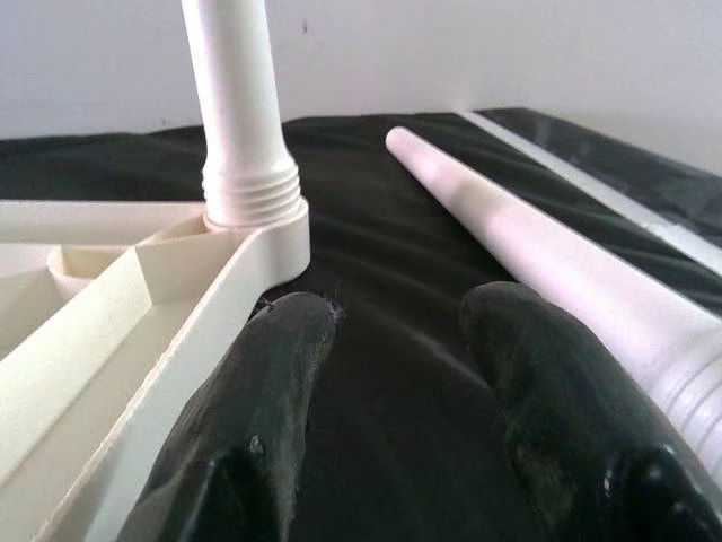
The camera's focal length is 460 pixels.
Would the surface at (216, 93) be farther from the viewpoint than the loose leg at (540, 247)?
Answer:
No.
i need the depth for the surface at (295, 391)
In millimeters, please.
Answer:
Approximately 68 mm.
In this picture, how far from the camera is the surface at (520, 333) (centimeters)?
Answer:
Approximately 7.7 cm.
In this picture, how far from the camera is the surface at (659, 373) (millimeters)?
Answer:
Approximately 168 mm.
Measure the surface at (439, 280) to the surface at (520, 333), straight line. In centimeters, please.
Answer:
Approximately 19.8 cm.
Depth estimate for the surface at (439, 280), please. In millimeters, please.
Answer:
Approximately 274 mm.
